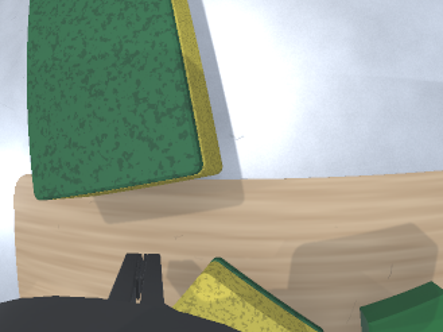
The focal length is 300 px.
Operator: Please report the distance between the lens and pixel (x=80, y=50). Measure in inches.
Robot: 3.9 in, roughly.
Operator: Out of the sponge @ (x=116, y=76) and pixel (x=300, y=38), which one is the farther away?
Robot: I think pixel (x=300, y=38).
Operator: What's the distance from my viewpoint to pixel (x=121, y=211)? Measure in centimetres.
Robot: Depth: 13.6 cm.
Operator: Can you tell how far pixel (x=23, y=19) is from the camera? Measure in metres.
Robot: I'd estimate 0.158 m.
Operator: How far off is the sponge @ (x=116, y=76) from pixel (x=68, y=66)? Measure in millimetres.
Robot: Looks like 23 mm.
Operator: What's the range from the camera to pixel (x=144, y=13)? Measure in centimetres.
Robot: 9.3 cm, roughly.
